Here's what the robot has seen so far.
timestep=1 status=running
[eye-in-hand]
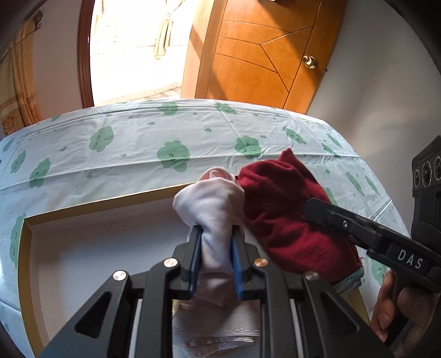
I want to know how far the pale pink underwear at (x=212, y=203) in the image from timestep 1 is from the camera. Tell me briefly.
10.1 cm or so.

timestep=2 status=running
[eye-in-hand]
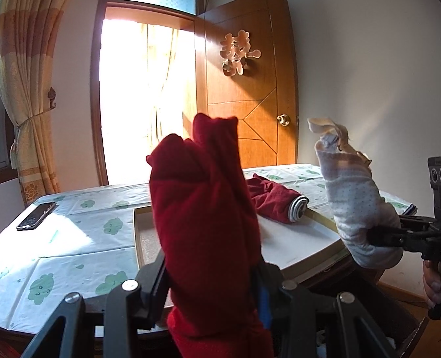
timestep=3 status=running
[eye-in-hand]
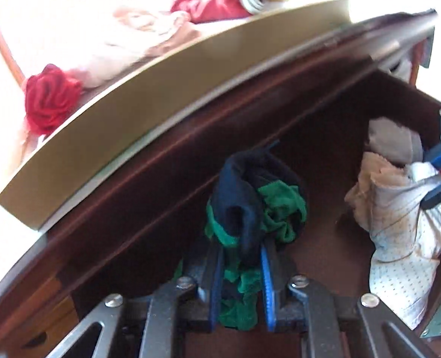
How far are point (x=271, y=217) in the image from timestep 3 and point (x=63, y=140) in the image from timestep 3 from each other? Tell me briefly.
Close to 11.6 cm.

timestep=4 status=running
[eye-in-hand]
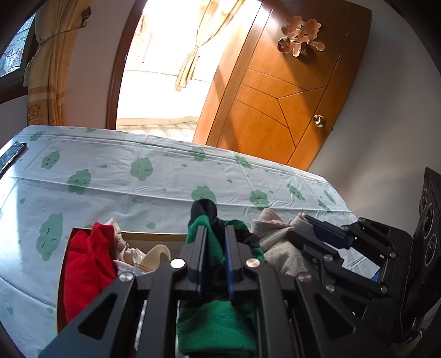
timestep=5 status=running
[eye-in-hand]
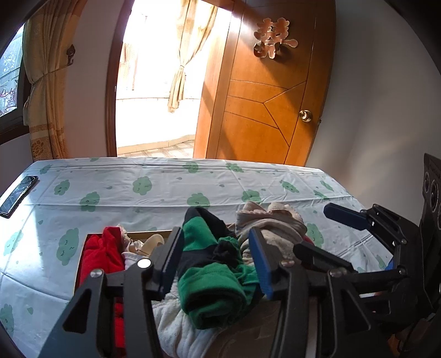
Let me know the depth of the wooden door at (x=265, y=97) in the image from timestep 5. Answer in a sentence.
I'd say 91.6 cm.

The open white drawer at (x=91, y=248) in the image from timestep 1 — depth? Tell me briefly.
About 11.2 cm from the camera.

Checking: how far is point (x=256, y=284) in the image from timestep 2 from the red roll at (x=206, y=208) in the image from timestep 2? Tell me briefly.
4.2 cm

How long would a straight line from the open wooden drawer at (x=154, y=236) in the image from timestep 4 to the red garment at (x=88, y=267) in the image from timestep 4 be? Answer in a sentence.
It's about 8.7 cm.

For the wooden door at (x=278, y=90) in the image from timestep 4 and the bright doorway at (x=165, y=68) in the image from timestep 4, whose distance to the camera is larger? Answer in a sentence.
The bright doorway, it's more distant.

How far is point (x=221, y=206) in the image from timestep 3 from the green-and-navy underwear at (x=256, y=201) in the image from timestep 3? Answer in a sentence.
It comes to 1.6 cm.

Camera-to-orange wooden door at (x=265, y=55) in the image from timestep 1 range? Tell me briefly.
61.2 cm.

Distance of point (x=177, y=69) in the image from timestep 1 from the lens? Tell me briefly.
Estimated at 218.6 cm.

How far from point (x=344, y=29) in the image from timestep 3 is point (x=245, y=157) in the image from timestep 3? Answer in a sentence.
I get 20.0 cm.

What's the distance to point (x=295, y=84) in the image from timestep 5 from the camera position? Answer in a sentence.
It's roughly 74.3 cm from the lens.

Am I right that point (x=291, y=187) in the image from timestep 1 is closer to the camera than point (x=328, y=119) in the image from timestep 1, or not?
Yes

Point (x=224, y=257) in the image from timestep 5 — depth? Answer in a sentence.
That's 13.2 cm.

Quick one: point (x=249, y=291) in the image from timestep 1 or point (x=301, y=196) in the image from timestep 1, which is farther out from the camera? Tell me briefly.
Point (x=301, y=196) in the image from timestep 1.

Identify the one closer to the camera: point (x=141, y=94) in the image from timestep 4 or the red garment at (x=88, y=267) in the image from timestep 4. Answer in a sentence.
The red garment at (x=88, y=267) in the image from timestep 4 is closer to the camera.

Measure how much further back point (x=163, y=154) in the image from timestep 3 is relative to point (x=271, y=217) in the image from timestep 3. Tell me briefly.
Around 3.1 cm, I think.

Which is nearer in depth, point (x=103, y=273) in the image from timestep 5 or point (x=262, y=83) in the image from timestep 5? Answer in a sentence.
Point (x=103, y=273) in the image from timestep 5 is closer to the camera.

